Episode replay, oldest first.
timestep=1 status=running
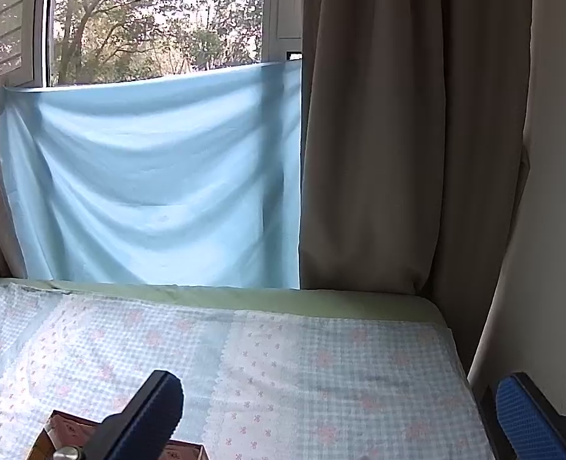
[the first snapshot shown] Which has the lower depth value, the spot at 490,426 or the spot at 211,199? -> Looks like the spot at 490,426.
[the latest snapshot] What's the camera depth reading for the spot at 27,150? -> 120.7 centimetres or so.
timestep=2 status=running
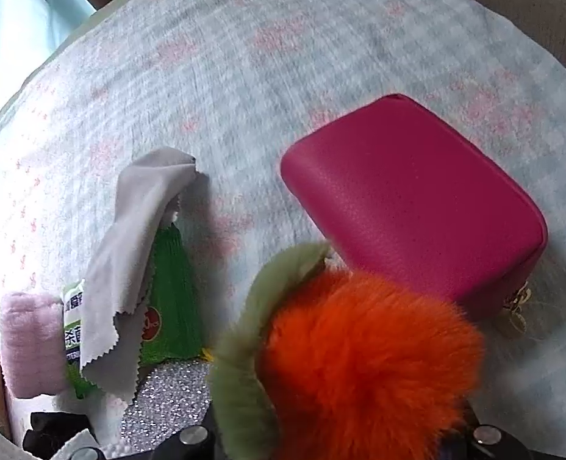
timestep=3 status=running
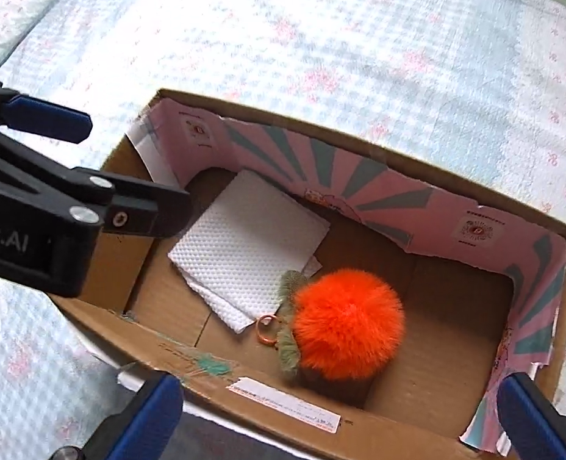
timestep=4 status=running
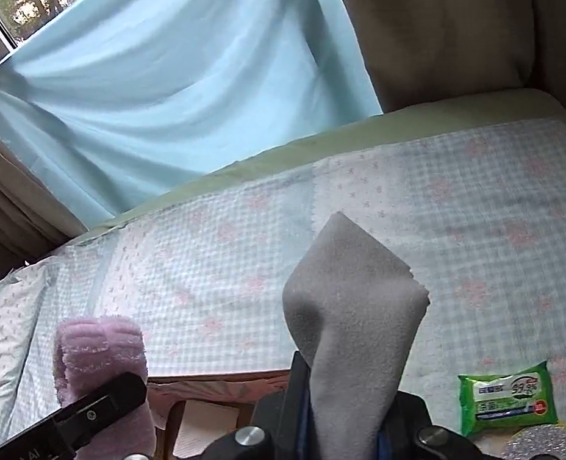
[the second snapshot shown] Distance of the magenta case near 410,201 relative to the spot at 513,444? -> Straight line: 8.8 centimetres.
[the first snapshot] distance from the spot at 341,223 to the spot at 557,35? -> 71.8 centimetres or so.
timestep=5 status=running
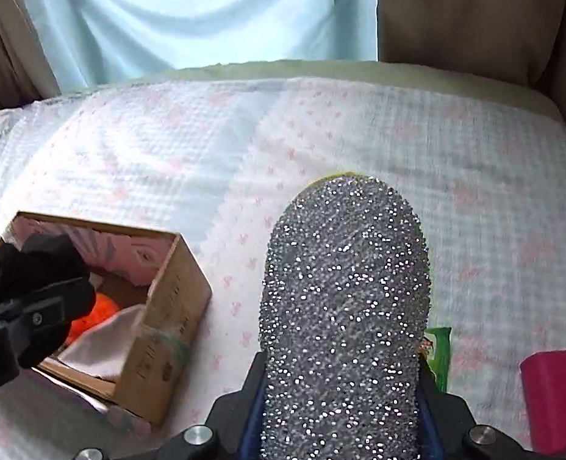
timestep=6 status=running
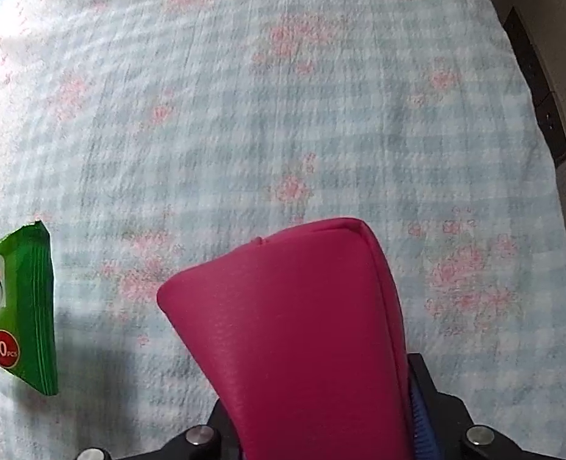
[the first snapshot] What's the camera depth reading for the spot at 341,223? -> 97.1 centimetres, roughly.
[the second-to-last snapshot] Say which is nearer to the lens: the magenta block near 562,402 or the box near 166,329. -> the magenta block
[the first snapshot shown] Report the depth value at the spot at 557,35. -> Somewhere near 56.6 centimetres.
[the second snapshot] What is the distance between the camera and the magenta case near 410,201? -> 12.8 centimetres.
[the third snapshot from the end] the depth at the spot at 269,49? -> 92.1 centimetres from the camera.
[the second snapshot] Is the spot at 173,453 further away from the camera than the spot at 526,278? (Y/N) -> N.
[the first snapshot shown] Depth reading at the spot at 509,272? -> Somewhere near 83.3 centimetres.
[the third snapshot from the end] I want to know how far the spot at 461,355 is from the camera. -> 40.7 centimetres, roughly.
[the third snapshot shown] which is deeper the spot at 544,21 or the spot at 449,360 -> The spot at 544,21 is further away.
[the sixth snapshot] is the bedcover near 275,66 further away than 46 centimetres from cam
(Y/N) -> N.
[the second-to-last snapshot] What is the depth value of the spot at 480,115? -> 54.3 centimetres.
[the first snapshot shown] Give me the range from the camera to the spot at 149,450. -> Depth: 8.3 centimetres.
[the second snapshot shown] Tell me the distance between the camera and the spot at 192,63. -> Looks like 29.1 centimetres.
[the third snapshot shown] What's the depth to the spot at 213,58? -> 42.5 centimetres, roughly.
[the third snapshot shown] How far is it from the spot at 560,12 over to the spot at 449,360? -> I'd say 53.1 centimetres.
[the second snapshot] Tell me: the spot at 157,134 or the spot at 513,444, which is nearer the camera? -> That's the spot at 513,444.
